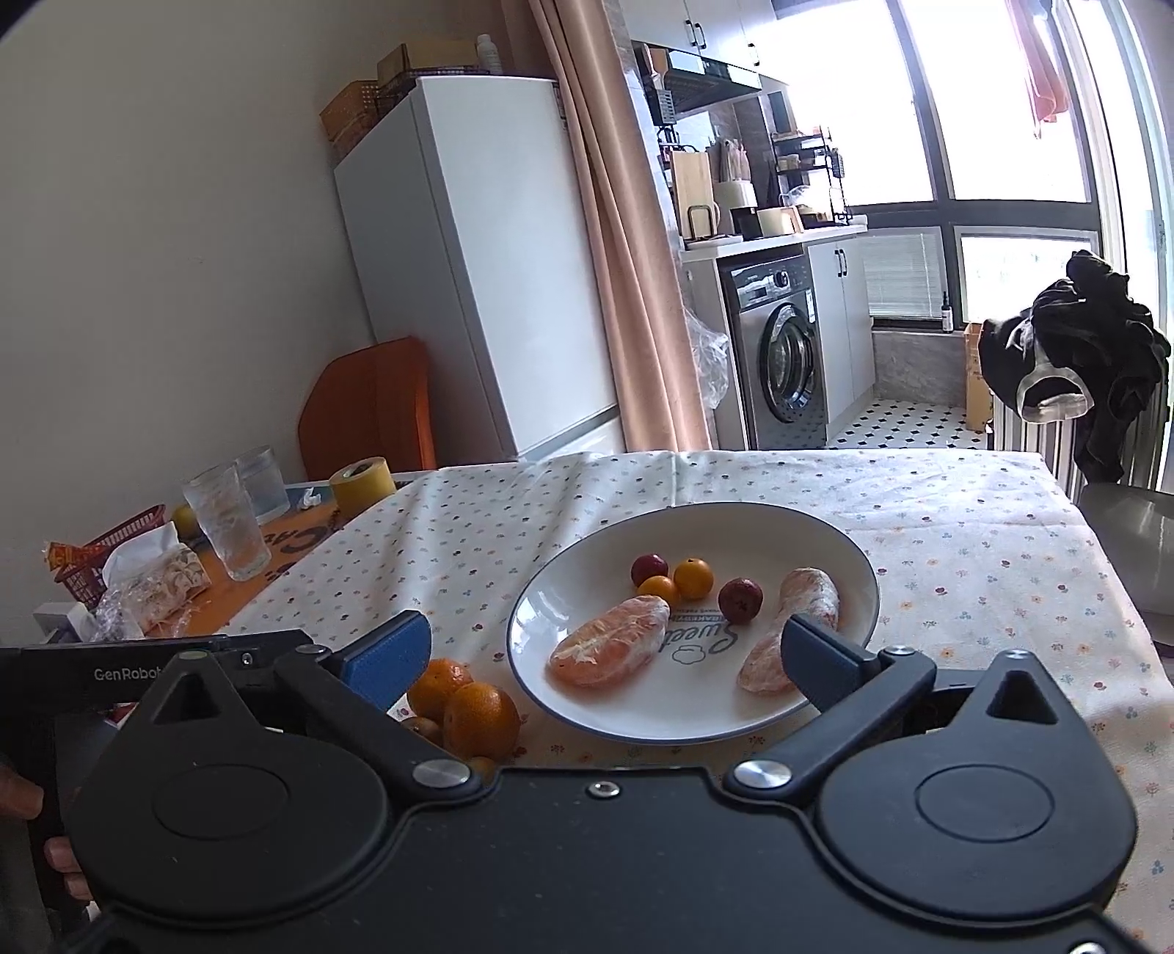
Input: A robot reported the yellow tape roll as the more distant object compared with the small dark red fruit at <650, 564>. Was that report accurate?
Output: yes
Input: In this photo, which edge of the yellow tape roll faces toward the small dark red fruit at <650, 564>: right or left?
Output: right
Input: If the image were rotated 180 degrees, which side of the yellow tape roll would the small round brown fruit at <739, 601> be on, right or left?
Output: left
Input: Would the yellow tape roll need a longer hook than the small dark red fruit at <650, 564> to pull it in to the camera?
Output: yes
